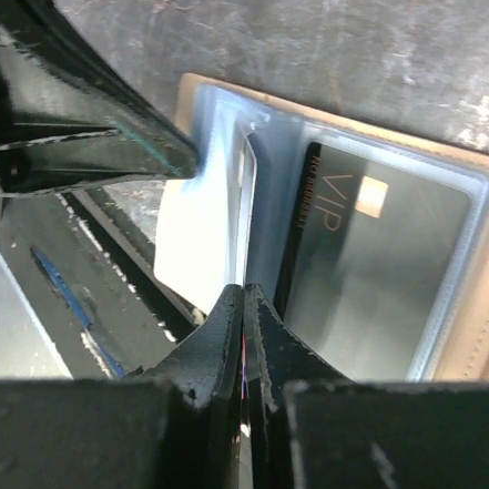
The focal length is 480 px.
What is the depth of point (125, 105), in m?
0.18
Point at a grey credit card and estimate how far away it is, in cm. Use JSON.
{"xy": [379, 220], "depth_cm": 15.2}
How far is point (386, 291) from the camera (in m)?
0.16
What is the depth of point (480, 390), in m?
0.03
